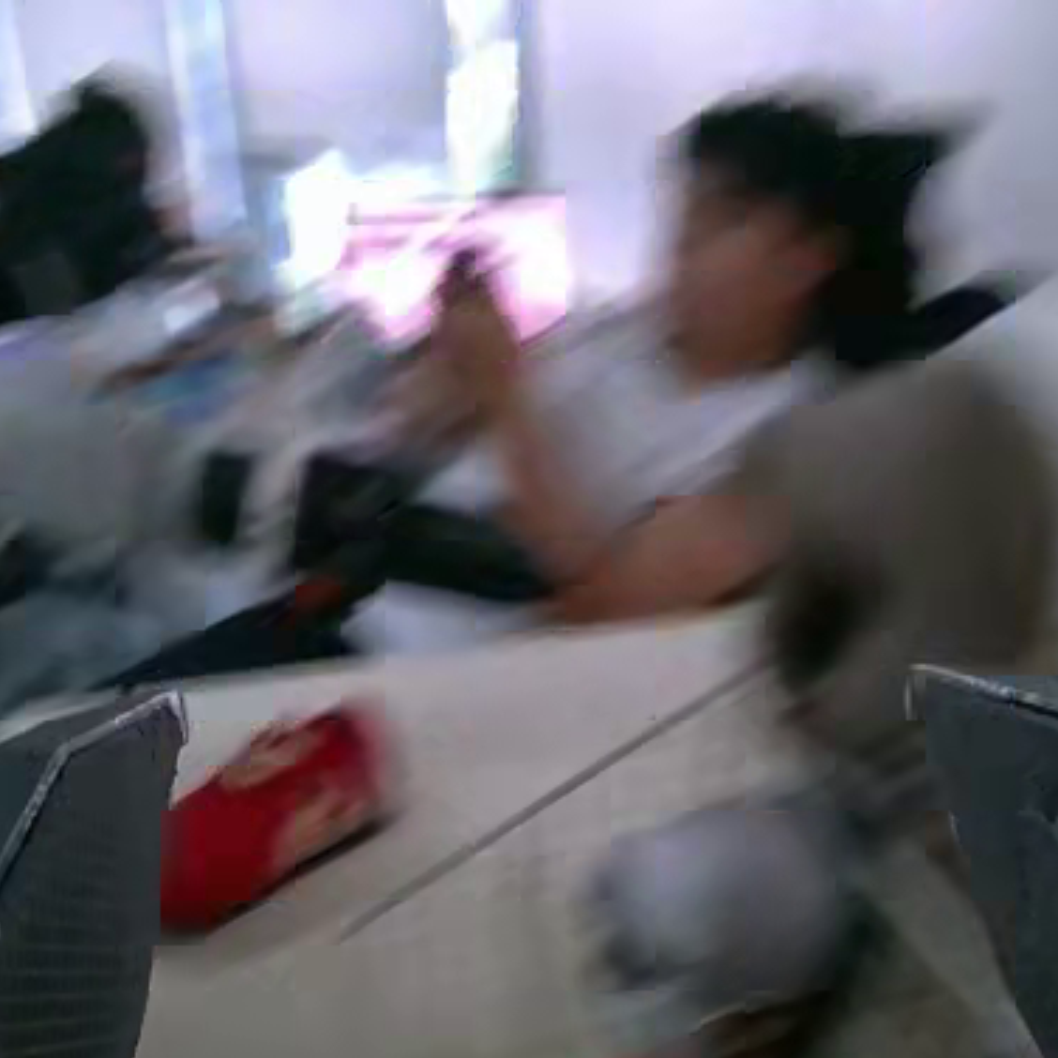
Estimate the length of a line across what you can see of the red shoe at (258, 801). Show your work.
Actual span: about 6.3 cm
Edges: (233, 759), (299, 870)
Span in pixels = sqrt((299 - 233)^2 + (870 - 759)^2) = 129 px
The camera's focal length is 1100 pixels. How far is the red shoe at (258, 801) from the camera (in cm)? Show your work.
Distance from the camera = focal length * actual span / span in pixels = 1100 * 6.3 / 129 = 53.7 cm
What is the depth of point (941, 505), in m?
0.245
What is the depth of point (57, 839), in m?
0.074
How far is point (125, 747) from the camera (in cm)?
8.9
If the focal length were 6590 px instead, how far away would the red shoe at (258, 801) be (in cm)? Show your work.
Distance from the camera = focal length * actual span / span in pixels = 6590 * 6.3 / 129 = 321.8 cm
